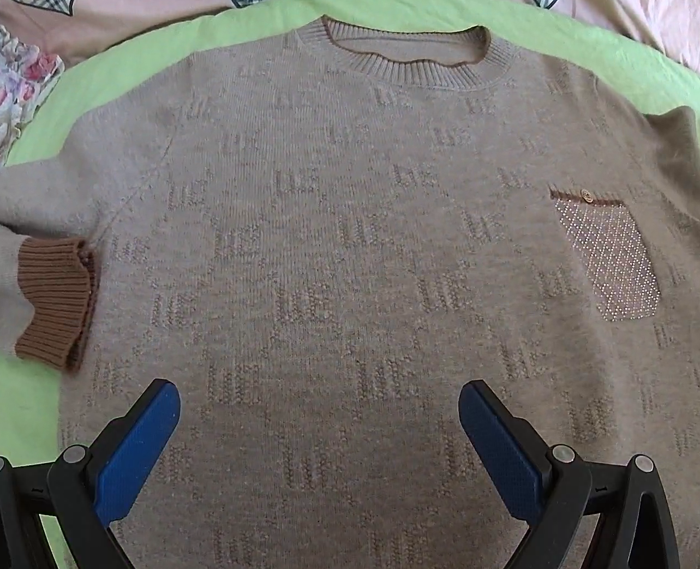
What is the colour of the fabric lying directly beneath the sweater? The fabric directly beneath the sweater is light green.
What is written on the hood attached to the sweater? The sweater has no hood.
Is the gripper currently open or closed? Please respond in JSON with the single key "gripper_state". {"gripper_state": "open"}
How far is the point at (271,58) from me, looking through this camera? Round it. It's about 22 cm away.
Which object has the greater depth, the point at (414,136) or the beige knit sweater at (326,223)? The point at (414,136) is further.
I'd like to know the distance between the point at (414,136) and the point at (348,245). Round it. Roughly 9 cm.
Are the camera and the point at (490,483) more than 5 cm apart? Write 1 for yes and 0 for no. 1
